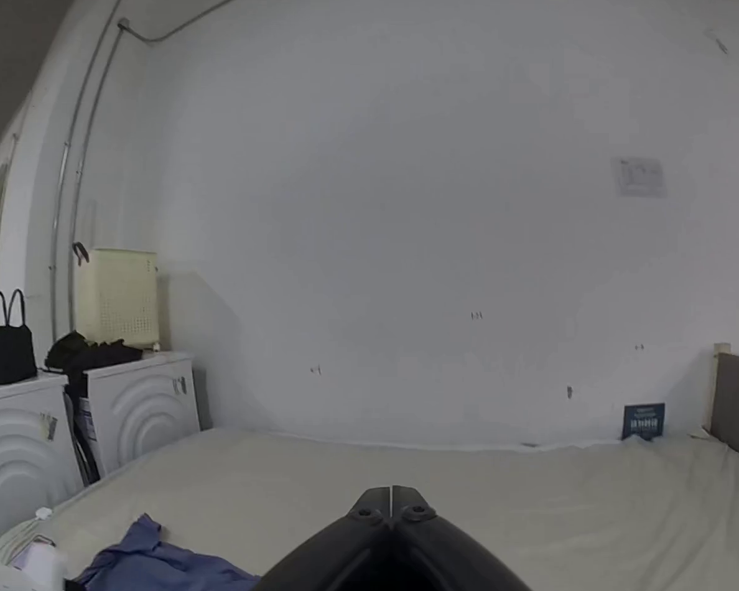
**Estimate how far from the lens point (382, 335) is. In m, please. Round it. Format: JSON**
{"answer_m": 1.34}

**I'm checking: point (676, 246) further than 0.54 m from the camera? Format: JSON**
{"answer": true}

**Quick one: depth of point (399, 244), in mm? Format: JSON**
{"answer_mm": 1337}

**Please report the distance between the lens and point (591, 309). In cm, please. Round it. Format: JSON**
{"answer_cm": 110}

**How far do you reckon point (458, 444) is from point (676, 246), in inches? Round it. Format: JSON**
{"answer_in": 45}

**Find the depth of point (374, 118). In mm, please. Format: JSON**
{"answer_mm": 1397}

